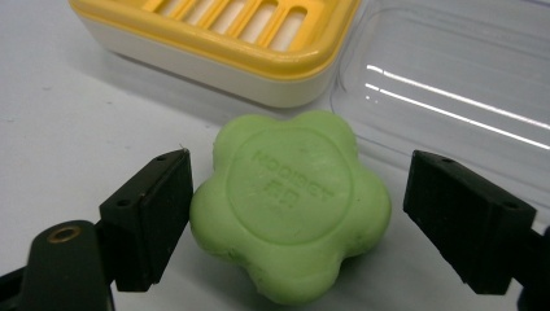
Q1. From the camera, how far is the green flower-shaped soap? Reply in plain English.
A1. Looking through the camera, the green flower-shaped soap is about 0.083 m away.

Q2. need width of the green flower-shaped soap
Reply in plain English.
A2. The real width of the green flower-shaped soap is roughly 0.058 m.

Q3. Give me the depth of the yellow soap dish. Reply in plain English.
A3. Looking through the camera, the yellow soap dish is about 0.110 m away.

